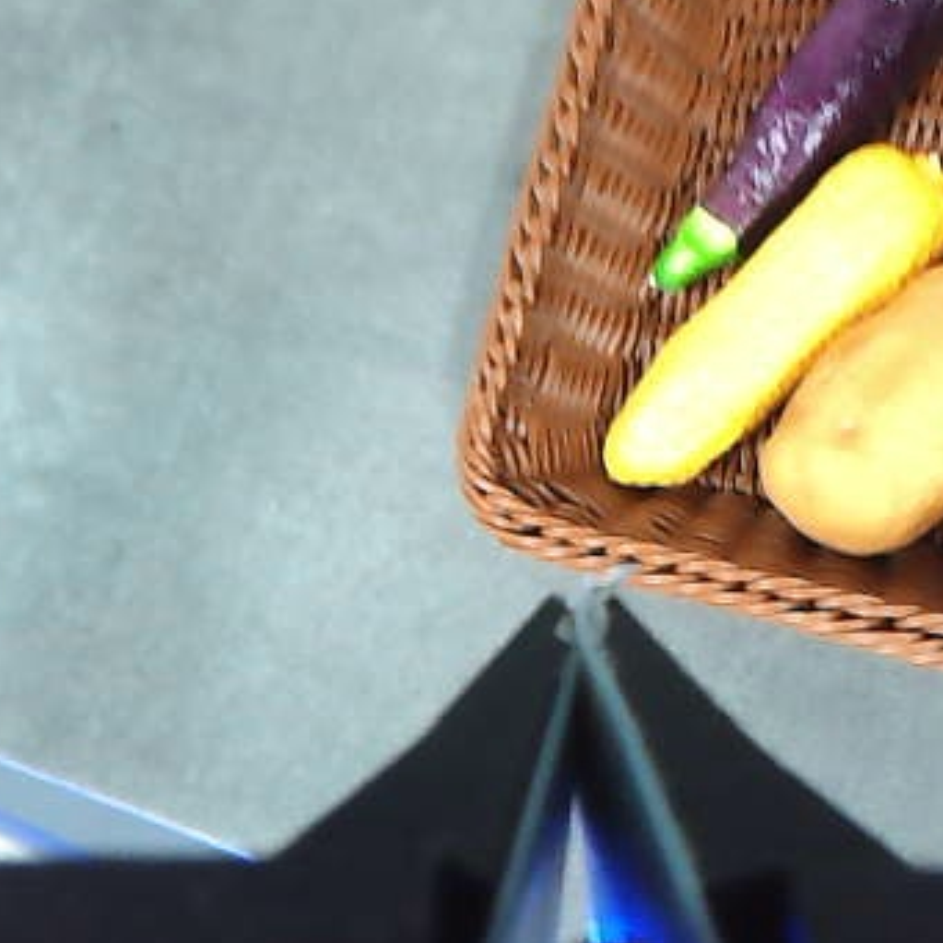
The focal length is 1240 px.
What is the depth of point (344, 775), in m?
0.429
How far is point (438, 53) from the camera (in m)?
0.483
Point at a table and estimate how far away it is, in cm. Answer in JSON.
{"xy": [51, 136], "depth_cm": 53.4}
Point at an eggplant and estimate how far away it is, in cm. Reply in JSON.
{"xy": [875, 20], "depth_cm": 37.6}
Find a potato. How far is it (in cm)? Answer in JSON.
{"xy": [913, 407], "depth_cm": 32.8}
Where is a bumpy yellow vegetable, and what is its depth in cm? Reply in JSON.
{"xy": [783, 311], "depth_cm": 36.1}
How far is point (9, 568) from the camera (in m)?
0.491
